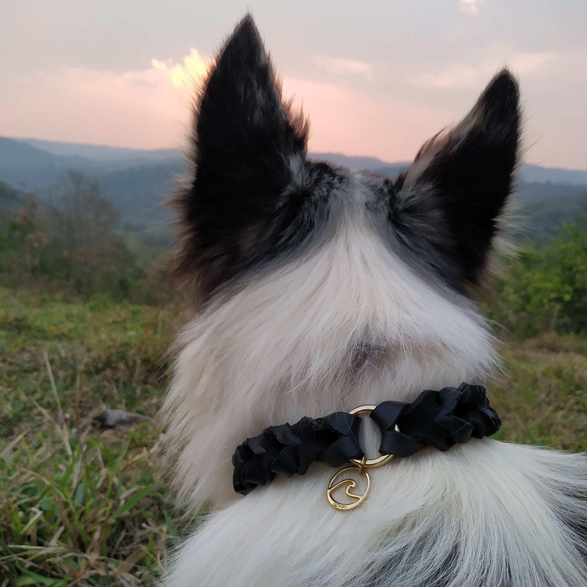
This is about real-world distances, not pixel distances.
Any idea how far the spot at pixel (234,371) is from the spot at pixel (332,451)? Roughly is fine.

8 cm

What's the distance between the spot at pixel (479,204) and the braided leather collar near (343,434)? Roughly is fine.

18 cm

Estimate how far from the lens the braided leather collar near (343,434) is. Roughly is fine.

31 cm

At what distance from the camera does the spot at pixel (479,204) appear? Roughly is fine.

40 cm

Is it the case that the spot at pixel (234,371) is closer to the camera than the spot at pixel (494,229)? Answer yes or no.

Yes

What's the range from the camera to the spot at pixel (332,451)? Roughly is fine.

31 cm

